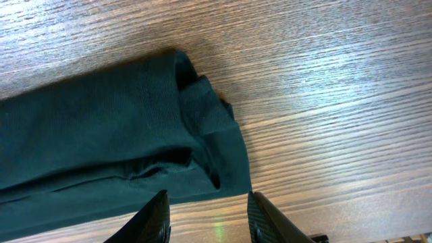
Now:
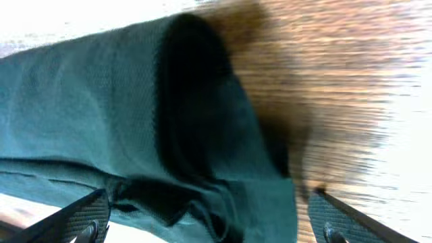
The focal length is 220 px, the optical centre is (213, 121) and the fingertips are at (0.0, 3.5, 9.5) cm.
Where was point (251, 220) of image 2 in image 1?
[222, 163]
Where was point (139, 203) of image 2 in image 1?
[162, 163]
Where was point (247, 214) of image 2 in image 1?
[218, 159]
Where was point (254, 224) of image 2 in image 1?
[224, 165]
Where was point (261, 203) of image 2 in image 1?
[225, 147]
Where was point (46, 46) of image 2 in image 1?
[62, 80]
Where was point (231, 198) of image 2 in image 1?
[208, 149]
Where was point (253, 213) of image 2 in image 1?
[222, 156]
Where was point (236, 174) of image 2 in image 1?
[211, 127]
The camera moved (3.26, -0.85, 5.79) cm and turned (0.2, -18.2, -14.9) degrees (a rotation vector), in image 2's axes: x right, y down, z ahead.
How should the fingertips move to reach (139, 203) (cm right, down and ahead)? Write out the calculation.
Same point in image 1: (162, 163)
Lens distortion: small
With the camera's turn undone = (162, 163) rotated by (-0.2, 18.2, 14.9) degrees = (223, 157)
Disparity in x = 223 − 139 = 84 px
Pixels from centre = 223 − 213 = 10 px
Depth = (focal length × move right − pixels from centre × move ahead) / disparity = (220 × 3.26 − 10 × 5.79) / 84 = (717.2 − 57.9) / 84 = 659.3 / 84 = 7.8 cm
Right of the camera = (x − centre x) × depth / focal length = (139 − 213) × 7.8 / 220 = -2.6 cm
Down from the camera = (y − centre y) × depth / focal length = (203 − 121) × 7.8 / 220 = 2.9 cm
From the fingertips = (right, down, depth) − fingertips = (-2.6, 2.9, 7.8) − (0.0, 3.5, 9.5) = (-2.6, -0.6, -1.7) cm
Would closing now pinch that exact spot? maybe
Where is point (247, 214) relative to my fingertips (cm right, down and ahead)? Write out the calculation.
Same point in image 1: (218, 159)
Lens distortion: small
With the camera's turn undone = (218, 159) rotated by (-0.2, 18.2, 14.9) degrees = (279, 171)
Disparity in y = 171 − 214 = -43 px
Pixels from centre = 171 − 121 = 50 px
Depth = (focal length × move down − pixels from centre × move ahead) / disparity = (220 × (-0.85) − 50 × 5.79) / (-43) = (-187 − 289.5) / (-43) = -476.5 / (-43) = 11.1 cm
Right of the camera = (x − centre x) × depth / focal length = (247 − 213) × 11.1 / 220 = 1.7 cm
Down from the camera = (y − centre y) × depth / focal length = (214 − 121) × 11.1 / 220 = 4.7 cm
From the fingertips = (right, down, depth) − fingertips = (1.7, 4.7, 11.1) − (0.0, 3.5, 9.5) = (1.7, 1.2, 1.6) cm
Would closing now pinch that exact spot? no
